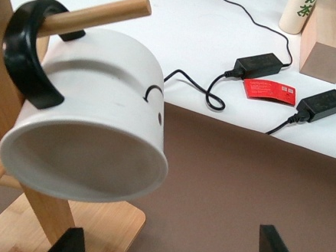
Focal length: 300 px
As the crow flies, the surface at <92, 246> to the cup at pixel <91, 119> is 28.8 centimetres.
The cup at pixel <91, 119> sits 15.0 centimetres from the camera.
Relative to the camera, the surface at <301, 177> sits at a depth of 49.8 centimetres.
In this image, the surface at <72, 207> is behind the surface at <39, 154> by roughly 21.9 centimetres.
The surface at <298, 211> is at a depth of 45.5 centimetres.
From the viewpoint of this photo, the surface at <163, 67> is 65.6 centimetres away.
